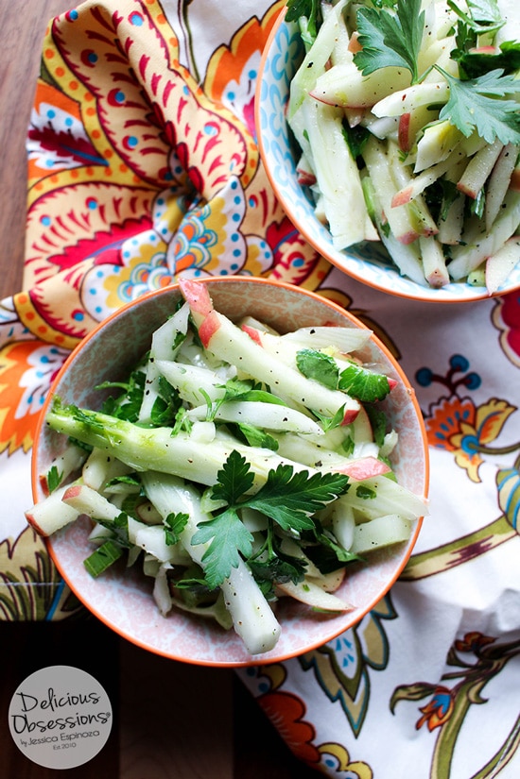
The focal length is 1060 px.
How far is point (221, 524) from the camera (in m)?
0.307
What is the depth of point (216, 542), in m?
0.305
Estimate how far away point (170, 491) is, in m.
0.318
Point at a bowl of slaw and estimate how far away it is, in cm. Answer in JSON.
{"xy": [129, 583], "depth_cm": 34.1}
